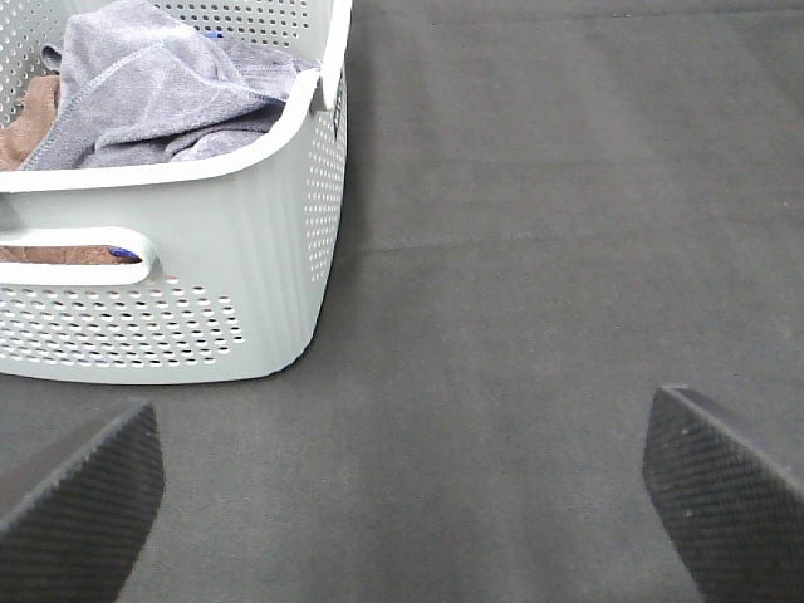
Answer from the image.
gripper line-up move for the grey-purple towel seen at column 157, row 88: left: 0.165 meters, then up: 0.039 meters
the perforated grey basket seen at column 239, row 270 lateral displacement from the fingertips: left: 0.076 meters
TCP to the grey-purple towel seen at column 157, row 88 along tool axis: 0.358 meters
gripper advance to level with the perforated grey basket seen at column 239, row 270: 0.186 meters
